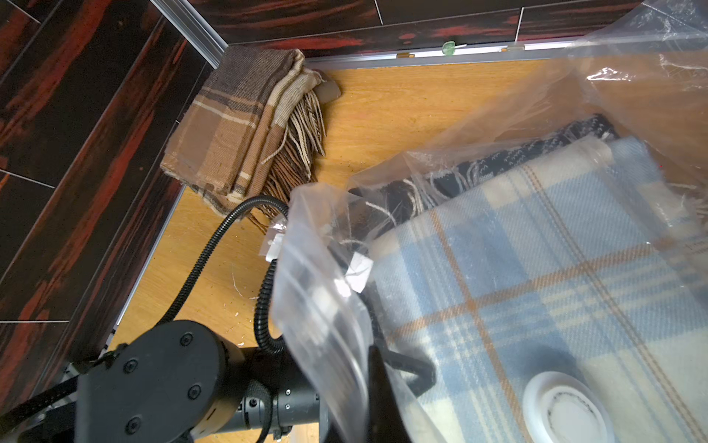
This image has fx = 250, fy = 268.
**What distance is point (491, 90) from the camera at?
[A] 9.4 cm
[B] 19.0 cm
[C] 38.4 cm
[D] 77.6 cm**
C

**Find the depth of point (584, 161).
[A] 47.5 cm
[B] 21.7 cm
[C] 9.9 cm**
B

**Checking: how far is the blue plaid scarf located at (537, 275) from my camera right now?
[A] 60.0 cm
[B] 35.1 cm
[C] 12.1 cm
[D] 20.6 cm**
D

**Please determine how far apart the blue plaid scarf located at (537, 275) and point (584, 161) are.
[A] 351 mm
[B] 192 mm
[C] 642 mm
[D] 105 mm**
D

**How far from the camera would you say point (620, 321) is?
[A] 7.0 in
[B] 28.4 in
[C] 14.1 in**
A

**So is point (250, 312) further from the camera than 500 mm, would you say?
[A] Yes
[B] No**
B

